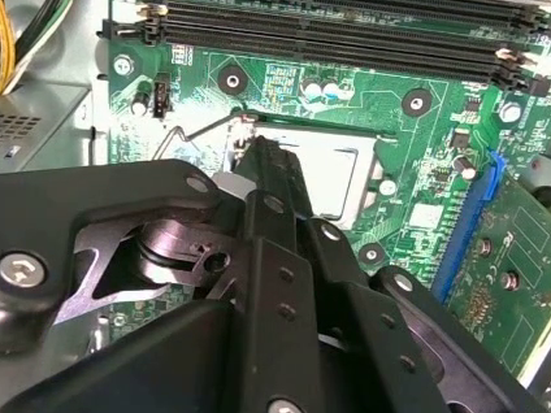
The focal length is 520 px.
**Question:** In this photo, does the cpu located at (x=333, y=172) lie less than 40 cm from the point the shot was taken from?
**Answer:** Yes.

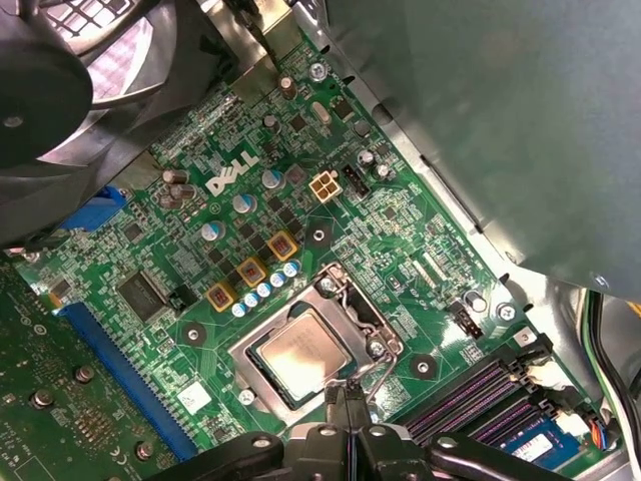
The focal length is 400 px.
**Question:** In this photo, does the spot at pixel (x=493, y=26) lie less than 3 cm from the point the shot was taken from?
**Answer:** No.

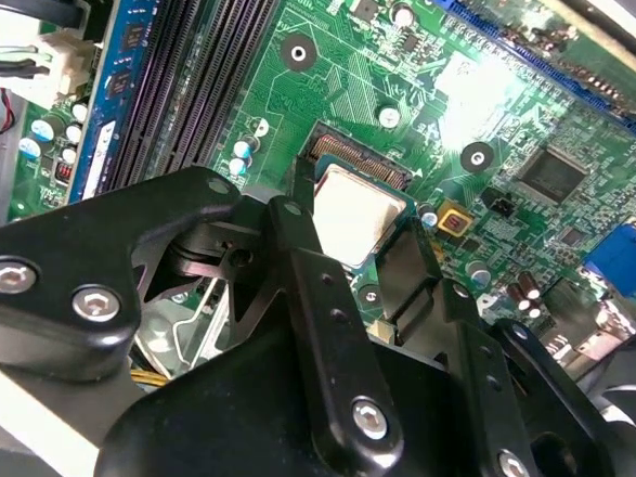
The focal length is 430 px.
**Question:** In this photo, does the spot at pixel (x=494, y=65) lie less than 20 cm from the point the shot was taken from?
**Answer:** Yes.

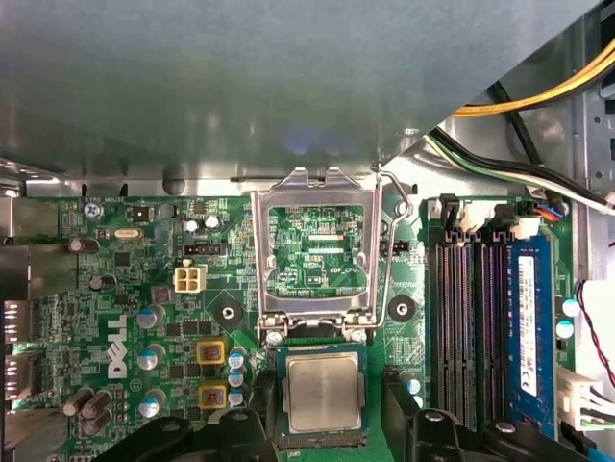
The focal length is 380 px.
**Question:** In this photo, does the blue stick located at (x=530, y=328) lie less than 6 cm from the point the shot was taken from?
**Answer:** No.

